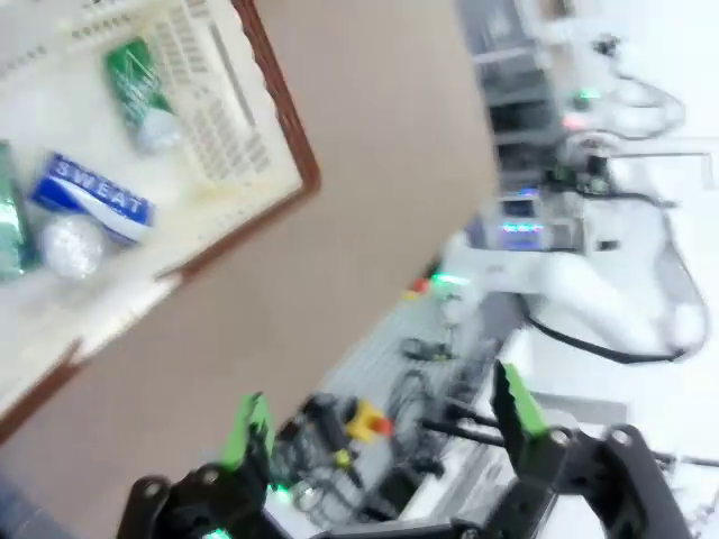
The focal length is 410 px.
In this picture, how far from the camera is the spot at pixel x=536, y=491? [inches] 3
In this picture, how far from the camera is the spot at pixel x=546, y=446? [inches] 4
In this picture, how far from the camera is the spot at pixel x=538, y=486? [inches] 3
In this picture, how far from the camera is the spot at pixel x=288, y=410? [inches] 23
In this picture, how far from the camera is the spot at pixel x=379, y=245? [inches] 28
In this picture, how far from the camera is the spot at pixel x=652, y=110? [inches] 105
